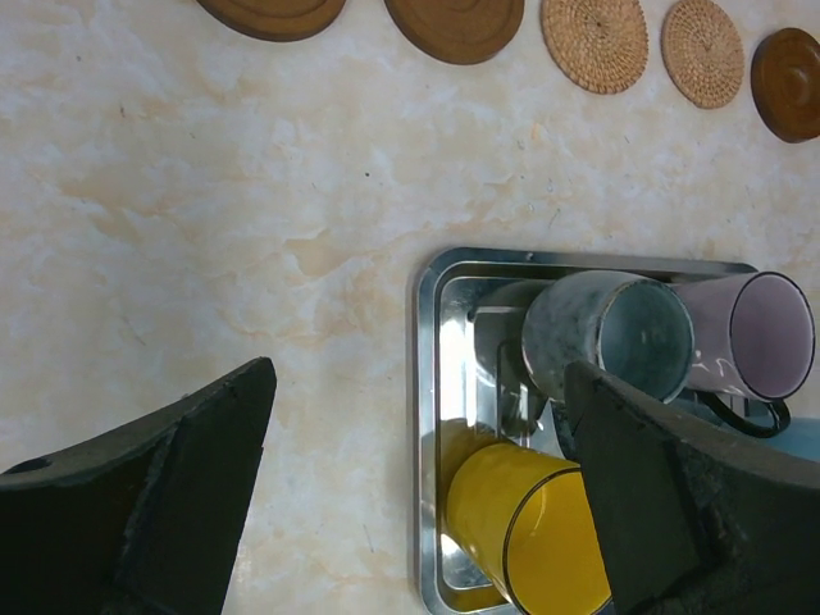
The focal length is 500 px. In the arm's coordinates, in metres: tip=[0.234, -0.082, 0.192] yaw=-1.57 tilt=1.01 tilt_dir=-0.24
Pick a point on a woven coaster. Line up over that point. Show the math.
Woven coaster: pixel (596, 39)
Where the gripper would land: (321, 364)
Offset right in the picture ≈ 0.212 m
Offset up in the picture ≈ 0.260 m
Picture right, in the arm's axes = (cos(yaw), sin(yaw)) = (cos(-1.57), sin(-1.57)) = (0.001, -1.000)
Picture up, in the arm's axes = (-sin(yaw), cos(yaw)) = (1.000, 0.001)
Move = offset right · picture right + offset up · picture up = 0.212 · (0.001, -1.000) + 0.260 · (1.000, 0.001) = (0.260, -0.212) m
New position = tip + move = (0.234, -0.082) + (0.260, -0.212) = (0.494, -0.294) m
Length of the move = √(0.260² + (-0.212)²) = 0.335 m
Already lined up (within 0.02 m)? 0.335 ≥ 0.02, so no
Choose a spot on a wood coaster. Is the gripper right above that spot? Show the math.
Wood coaster: pixel (454, 31)
Where the gripper would land: (321, 364)
Offset right in the picture ≈ 0.084 m
Offset up in the picture ≈ 0.233 m
Picture right, in the arm's axes = (cos(yaw), sin(yaw)) = (cos(-1.57), sin(-1.57)) = (0.001, -1.000)
Picture up, in the arm's axes = (-sin(yaw), cos(yaw)) = (1.000, 0.001)
Move = offset right · picture right + offset up · picture up = 0.084 · (0.001, -1.000) + 0.233 · (1.000, 0.001) = (0.233, -0.084) m
New position = tip + move = (0.234, -0.082) + (0.233, -0.084) = (0.467, -0.166) m
Length of the move = √(0.233² + (-0.084)²) = 0.248 m
Lined up (within 0.02 m)? 0.248 ≥ 0.02, so no
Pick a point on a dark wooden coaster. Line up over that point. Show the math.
Dark wooden coaster: pixel (269, 19)
Where the gripper would land: (321, 364)
Offset right in the picture ≈ -0.040 m
Offset up in the picture ≈ 0.210 m
Picture right, in the arm's axes = (cos(yaw), sin(yaw)) = (cos(-1.57), sin(-1.57)) = (0.001, -1.000)
Picture up, in the arm's axes = (-sin(yaw), cos(yaw)) = (1.000, 0.001)
Move = offset right · picture right + offset up · picture up = -0.040 · (0.001, -1.000) + 0.210 · (1.000, 0.001) = (0.210, 0.040) m
New position = tip + move = (0.234, -0.082) + (0.210, 0.040) = (0.444, -0.042) m
Length of the move = √(0.210² + 0.040²) = 0.214 m
Already lined up (within 0.02 m)? 0.214 ≥ 0.02, so no
